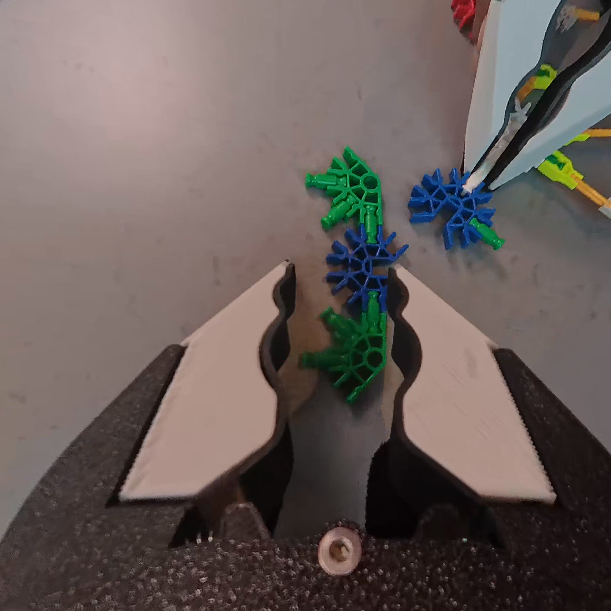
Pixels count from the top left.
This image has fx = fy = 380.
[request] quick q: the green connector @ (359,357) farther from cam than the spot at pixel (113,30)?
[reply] No.
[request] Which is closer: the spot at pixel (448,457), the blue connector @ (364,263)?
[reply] The spot at pixel (448,457).
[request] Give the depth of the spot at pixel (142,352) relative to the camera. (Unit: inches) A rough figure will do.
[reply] 6 inches.
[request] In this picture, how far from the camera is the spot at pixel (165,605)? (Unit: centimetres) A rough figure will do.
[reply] 5 centimetres.
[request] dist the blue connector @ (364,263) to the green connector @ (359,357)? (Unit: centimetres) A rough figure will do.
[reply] 4 centimetres.
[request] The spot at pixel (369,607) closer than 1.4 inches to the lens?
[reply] No.
